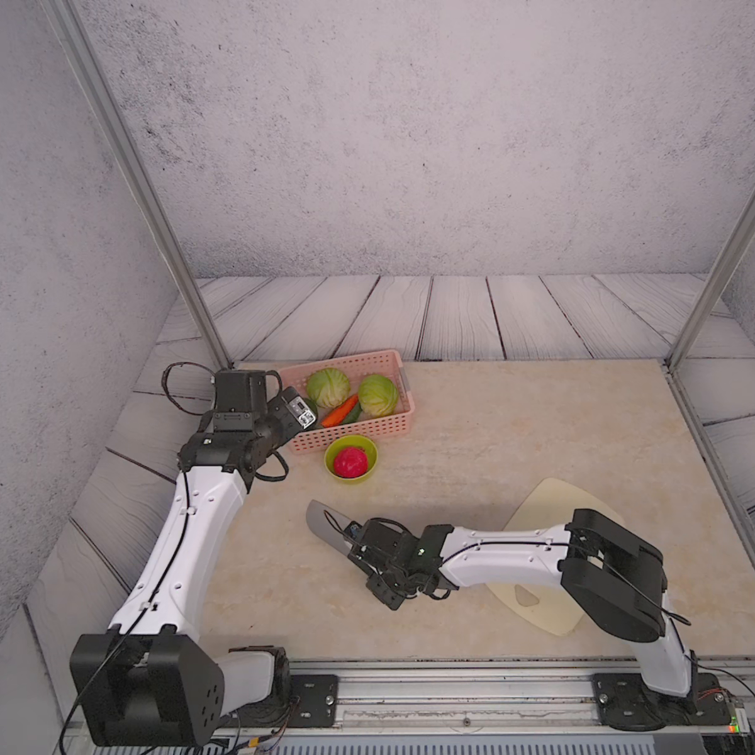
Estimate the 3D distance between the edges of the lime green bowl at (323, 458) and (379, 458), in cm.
11.7
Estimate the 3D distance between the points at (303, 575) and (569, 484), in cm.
56.2
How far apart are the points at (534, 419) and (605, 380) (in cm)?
23.4
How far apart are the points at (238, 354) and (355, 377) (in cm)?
33.9
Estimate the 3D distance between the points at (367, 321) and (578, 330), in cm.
53.1
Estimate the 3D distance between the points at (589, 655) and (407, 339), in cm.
78.4
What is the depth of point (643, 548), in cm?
52.2
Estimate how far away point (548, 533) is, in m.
0.54
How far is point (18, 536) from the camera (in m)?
0.64
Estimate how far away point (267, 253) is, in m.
1.04
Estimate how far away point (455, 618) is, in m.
0.83
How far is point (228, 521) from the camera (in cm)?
51.6
